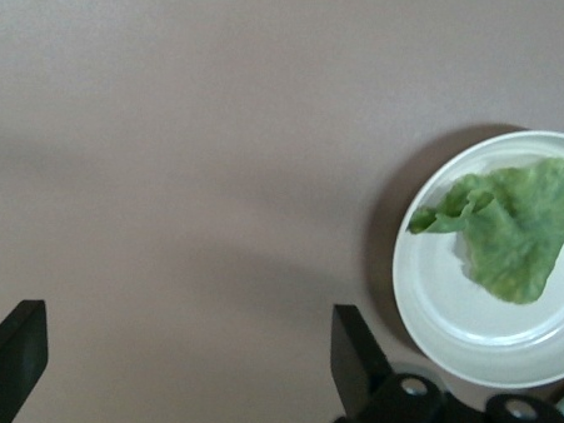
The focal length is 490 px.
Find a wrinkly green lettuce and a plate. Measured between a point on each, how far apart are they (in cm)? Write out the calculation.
Wrinkly green lettuce: at (514, 214), depth ≈ 35.6 cm
Plate: at (493, 342), depth ≈ 37.9 cm
Gap across the image ≈ 10.4 cm
Depth gap = 37.9 - 35.6 = 2.3 cm
Distance = √(gap across the image² + depth gap²) = √(10.4² + 2.3²) = 10.7 cm
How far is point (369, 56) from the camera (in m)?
0.358
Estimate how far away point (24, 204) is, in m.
0.360
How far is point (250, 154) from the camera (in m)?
0.363
